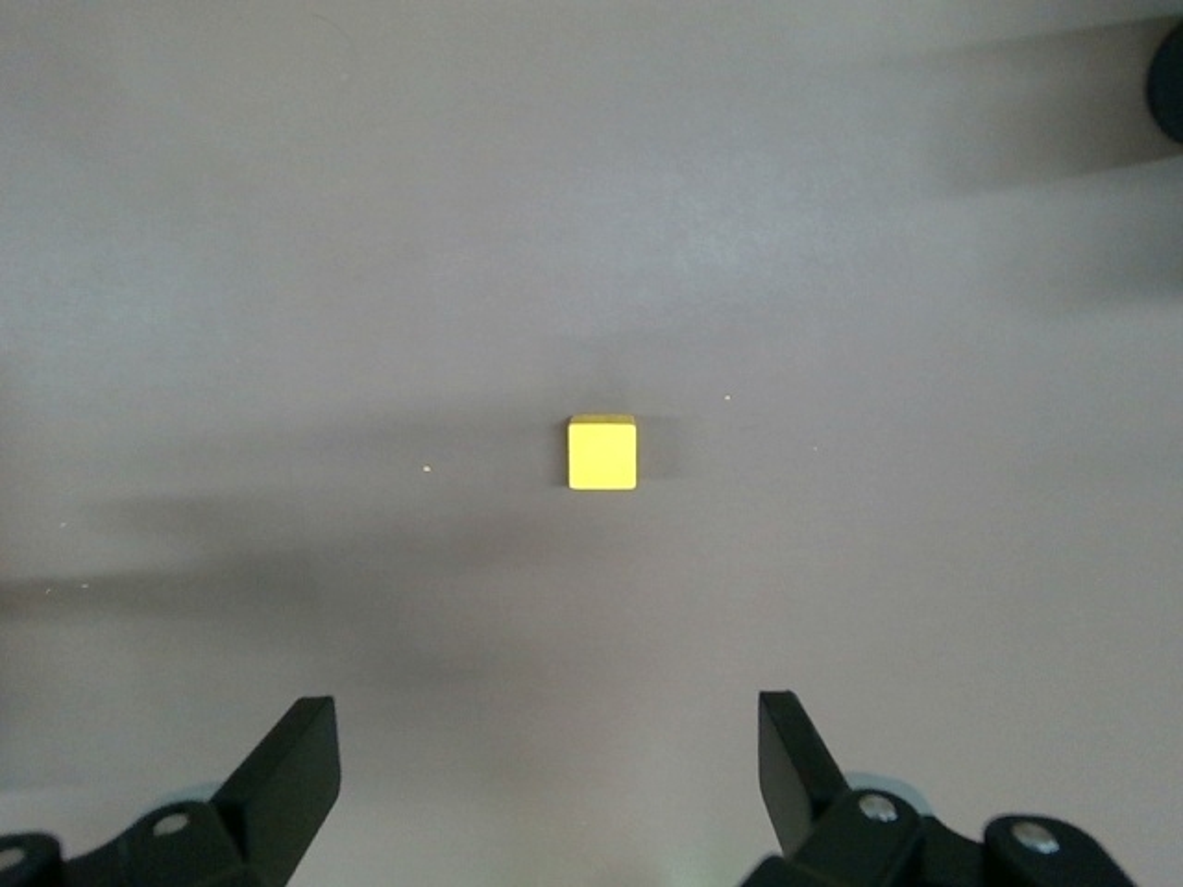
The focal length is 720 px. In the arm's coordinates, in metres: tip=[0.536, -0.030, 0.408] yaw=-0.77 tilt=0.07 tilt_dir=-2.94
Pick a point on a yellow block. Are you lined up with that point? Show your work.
Yellow block: at (601, 442)
Going straight down, the gripper lands at: (596, 440)
Error right in the picture ≈ 0.004 m
Error up in the picture ≈ -0.001 m
Picture right, in the arm's axes = (cos(yaw), sin(yaw)) = (cos(-0.77), sin(-0.77)) = (0.718, -0.696)
Picture up, in the arm's axes = (-sin(yaw), cos(yaw)) = (0.696, 0.718)
Move = error right × picture right + error up × picture up = 0.004 × (0.718, -0.696) + (-0.001) × (0.696, 0.718) = (0.002, -0.004) m
New position = tip + move = (0.536, -0.030) + (0.002, -0.004) = (0.538, -0.034) m
Distance to move = √(0.002² + (-0.004)²) = 0.004 m
Lined up (within 0.02 m)? 0.004 < 0.02, so yes
